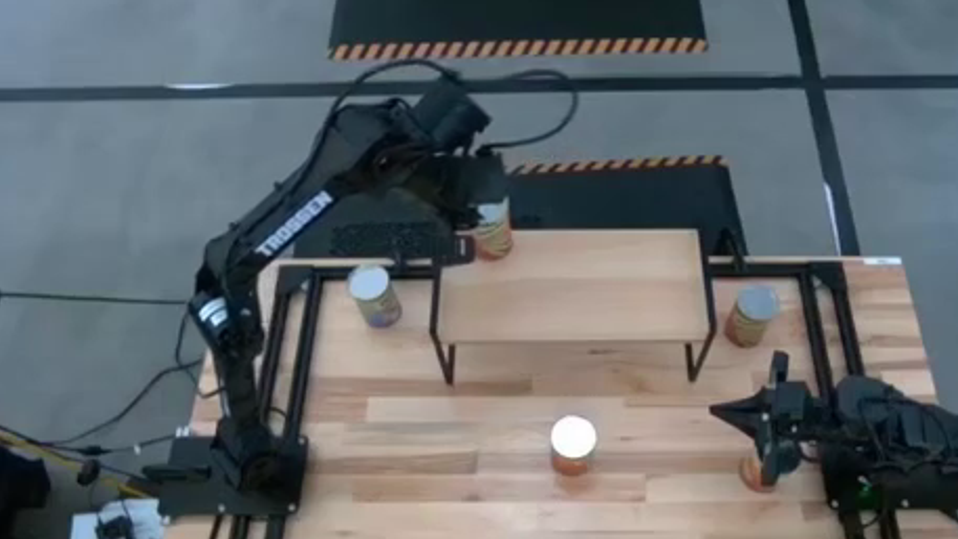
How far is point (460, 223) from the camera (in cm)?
82.4
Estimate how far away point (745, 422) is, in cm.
90.2
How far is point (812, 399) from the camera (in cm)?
88.0
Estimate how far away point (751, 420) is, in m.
0.896
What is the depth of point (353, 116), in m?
0.658
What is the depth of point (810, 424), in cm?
82.5
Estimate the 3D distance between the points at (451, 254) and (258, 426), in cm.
35.4
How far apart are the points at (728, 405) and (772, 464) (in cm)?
10.6
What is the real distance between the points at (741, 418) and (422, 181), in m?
0.514
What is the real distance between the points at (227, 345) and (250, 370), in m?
0.095
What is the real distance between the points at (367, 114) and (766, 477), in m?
0.632
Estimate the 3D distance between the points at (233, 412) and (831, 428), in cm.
76.0
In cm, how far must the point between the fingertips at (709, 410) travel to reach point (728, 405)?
2.7
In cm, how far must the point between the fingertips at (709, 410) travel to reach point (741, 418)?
4.7
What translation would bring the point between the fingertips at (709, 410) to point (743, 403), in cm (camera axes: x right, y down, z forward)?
4.2, -1.0, -1.9
